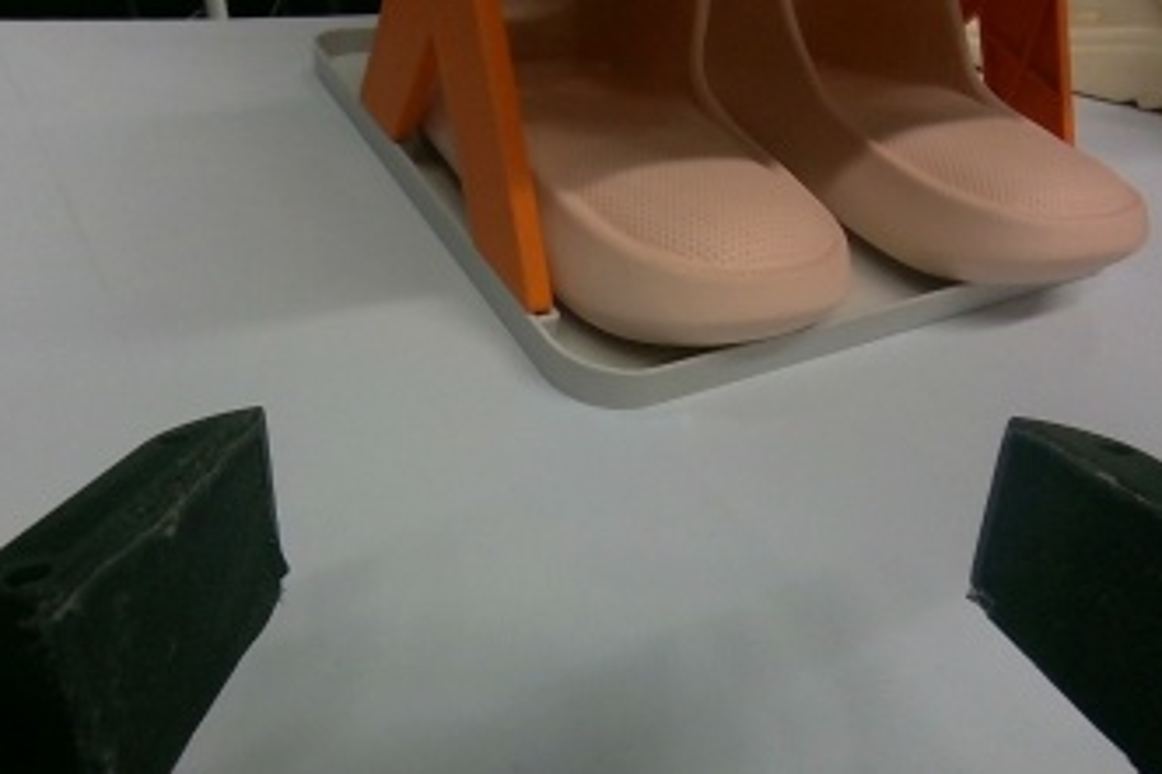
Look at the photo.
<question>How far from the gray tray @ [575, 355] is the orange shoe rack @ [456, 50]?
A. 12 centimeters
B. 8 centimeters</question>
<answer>B.</answer>
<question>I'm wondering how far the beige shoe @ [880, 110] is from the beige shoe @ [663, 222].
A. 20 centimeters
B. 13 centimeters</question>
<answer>B.</answer>
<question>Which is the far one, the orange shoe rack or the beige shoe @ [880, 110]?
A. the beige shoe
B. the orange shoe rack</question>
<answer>A.</answer>
